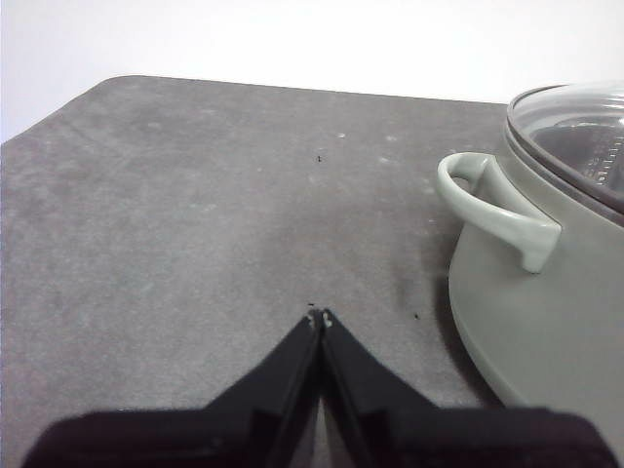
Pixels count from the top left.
<question>From where this photo was taken, how far away is the grey table near (196, 224)? Use a full sentence.</question>
<answer>Measured from the camera, the grey table near (196, 224) is 37.8 cm away.</answer>
<question>Please give distance of the surface at (531, 327) from the surface at (299, 110). Reply in plain English.</question>
<answer>Straight-line distance, the surface at (531, 327) to the surface at (299, 110): 50.1 cm.</answer>
<question>Give the depth of the surface at (299, 110) relative to the camera. Use a full sentence.</question>
<answer>From the viewpoint of this photo, the surface at (299, 110) is 63.6 cm away.</answer>
<question>Which one's nearer, the surface at (132, 255) or the surface at (450, 97)? Use a full sentence.</question>
<answer>Of the surface at (132, 255) and the surface at (450, 97), the lower depth value goes to the surface at (132, 255).</answer>
<question>Say the depth of the surface at (531, 327). Use a full sentence.</question>
<answer>The depth at the surface at (531, 327) is 20.5 cm.</answer>
<question>How far off is the surface at (450, 97) from the grey table near (196, 224)? Use a full sentence.</question>
<answer>Measured point to point, the grey table near (196, 224) and the surface at (450, 97) are 54.7 cm apart.</answer>
<question>Find out if the surface at (253, 97) is farther than 110 cm from the camera</question>
<answer>Nope.</answer>
<question>Give me the range from the camera to the surface at (292, 62). Use a full sentence.</question>
<answer>The surface at (292, 62) lies at roughly 71.5 cm from the camera.</answer>
